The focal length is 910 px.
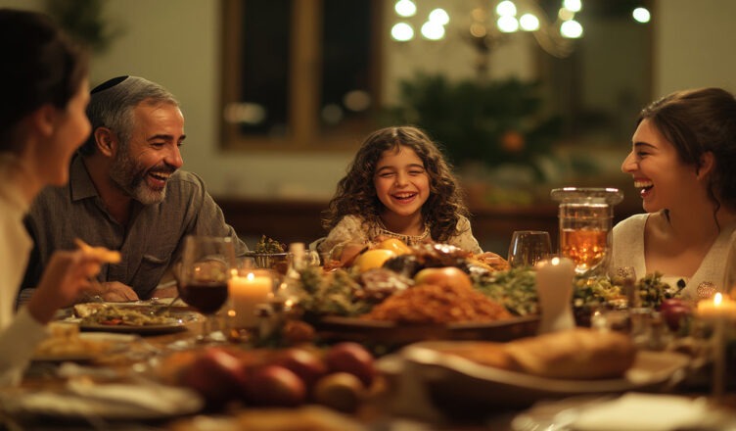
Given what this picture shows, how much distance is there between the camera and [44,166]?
62.8 inches

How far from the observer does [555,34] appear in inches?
255

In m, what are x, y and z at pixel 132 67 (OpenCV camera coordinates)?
(-2.05, -1.29, 7.93)

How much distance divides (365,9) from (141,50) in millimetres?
1987

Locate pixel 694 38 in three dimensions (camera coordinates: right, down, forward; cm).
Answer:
(258, -140, 721)

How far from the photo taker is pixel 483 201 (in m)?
6.56

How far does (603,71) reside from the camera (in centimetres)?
770

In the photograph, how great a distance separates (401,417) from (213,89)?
6.93 m

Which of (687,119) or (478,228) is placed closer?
(687,119)

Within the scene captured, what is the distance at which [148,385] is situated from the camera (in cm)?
137

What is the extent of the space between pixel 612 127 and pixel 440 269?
6119 mm

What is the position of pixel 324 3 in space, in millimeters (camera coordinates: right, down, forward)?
(-382, -1860, 8000)

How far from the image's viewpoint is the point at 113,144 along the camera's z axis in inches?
121

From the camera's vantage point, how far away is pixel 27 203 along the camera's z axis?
1594 millimetres

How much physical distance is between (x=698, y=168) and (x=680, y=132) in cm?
13

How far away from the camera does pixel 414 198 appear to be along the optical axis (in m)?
3.25

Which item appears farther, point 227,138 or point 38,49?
point 227,138

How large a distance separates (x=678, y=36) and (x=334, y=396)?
21.9 ft

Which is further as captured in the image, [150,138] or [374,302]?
[150,138]

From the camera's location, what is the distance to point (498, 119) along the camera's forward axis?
6379mm

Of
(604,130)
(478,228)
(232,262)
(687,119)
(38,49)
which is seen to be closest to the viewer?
(38,49)

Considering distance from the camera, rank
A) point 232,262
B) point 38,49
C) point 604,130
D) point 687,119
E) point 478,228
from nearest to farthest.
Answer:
point 38,49 < point 232,262 < point 687,119 < point 478,228 < point 604,130

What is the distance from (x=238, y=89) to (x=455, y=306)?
21.7 ft
